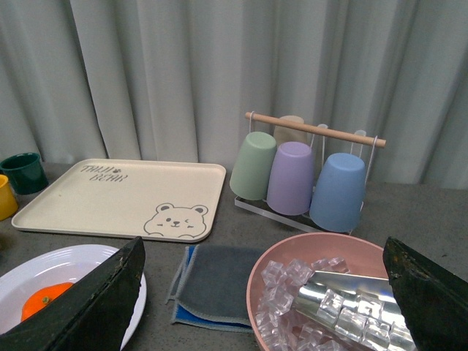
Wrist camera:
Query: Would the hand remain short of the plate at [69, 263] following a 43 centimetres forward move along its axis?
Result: no
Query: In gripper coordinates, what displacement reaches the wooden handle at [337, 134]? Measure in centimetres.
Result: Move the gripper 16.4 centimetres to the right, 11.1 centimetres down and 38.6 centimetres forward.
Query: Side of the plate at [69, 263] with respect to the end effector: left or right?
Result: Pretty sure it's left.
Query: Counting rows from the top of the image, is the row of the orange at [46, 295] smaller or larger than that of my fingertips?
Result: The row number is larger for the orange at [46, 295].
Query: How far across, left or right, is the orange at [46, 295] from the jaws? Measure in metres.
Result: Something like 0.233 metres to the left.
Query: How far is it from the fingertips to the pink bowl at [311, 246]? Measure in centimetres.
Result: 30.3 centimetres in a straight line.
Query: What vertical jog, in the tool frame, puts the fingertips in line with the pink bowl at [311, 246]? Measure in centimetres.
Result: The up/down move of the end effector in its own frame that lines it up with the pink bowl at [311, 246] is 19.8 centimetres down.
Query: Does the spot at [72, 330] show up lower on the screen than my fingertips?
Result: Yes.
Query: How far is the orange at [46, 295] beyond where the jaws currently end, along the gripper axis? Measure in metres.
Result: The orange at [46, 295]: 0.152 metres.
